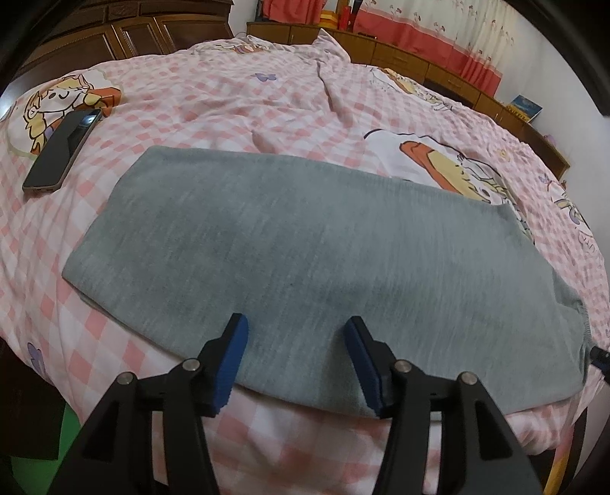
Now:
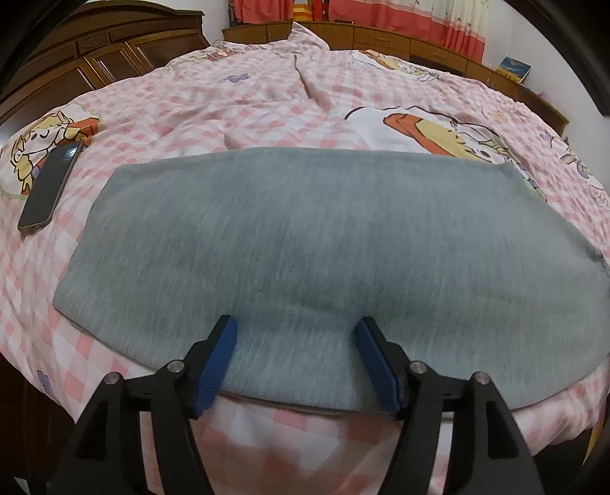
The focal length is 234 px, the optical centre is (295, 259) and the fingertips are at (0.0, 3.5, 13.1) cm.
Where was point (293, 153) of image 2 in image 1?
[327, 168]
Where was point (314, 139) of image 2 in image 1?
[339, 156]
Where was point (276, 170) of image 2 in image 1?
[313, 182]
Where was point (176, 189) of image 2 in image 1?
[214, 180]
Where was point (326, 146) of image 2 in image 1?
[352, 165]
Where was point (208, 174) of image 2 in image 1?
[247, 172]
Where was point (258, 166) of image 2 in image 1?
[297, 174]
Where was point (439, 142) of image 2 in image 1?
[447, 176]
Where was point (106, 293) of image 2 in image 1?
[127, 271]
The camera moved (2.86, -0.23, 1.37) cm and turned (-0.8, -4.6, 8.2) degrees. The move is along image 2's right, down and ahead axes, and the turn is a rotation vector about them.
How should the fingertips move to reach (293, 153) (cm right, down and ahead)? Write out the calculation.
Match in image 1: (327, 168)
Lens distortion: small
Corrected for the turn = (327, 168) rotated by (0.8, 4.6, -8.2) degrees = (333, 158)
Disparity in x = 333 − 293 = 40 px
Pixels from centre = 333 − 295 = 38 px
Depth = (focal length × move right − pixels from centre × move ahead) ÷ disparity = (234 × 2.86 − 38 × 1.37) ÷ 40 = (669.24 − 52.06) ÷ 40 = 617.18 ÷ 40 = 15.4 cm
Right of the camera ≈ -0.1 cm
Down from the camera ≈ -7.6 cm
From the fingertips = (right, down, depth) − fingertips = (-0.1, -7.6, 15.4) − (0.0, 3.5, 13.1) = (-0.1, -11.1, 2.3) cm
Between the fingers? no
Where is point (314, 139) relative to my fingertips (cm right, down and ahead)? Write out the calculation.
Match in image 1: (339, 156)
Lens distortion: large, but it mostly cancels out here
Corrected for the turn = (339, 156) rotated by (0.8, 4.6, -8.2) degrees = (343, 144)
Disparity in x = 343 − 314 = 29 px
Pixels from centre = 343 − 295 = 48 px
Depth = (focal length × move right − pixels from centre × move ahead) ÷ disparity = (234 × 2.86 − 48 × 1.37) ÷ 29 = (669.24 − 65.76) ÷ 29 = 603.48 ÷ 29 = 20.8 cm
Right of the camera ≈ 1.9 cm
Down from the camera ≈ -11.8 cm
From the fingertips = (right, down, depth) − fingertips = (1.9, -11.8, 20.8) − (0.0, 3.5, 13.1) = (1.9, -15.3, 7.7) cm
Between the fingers? no
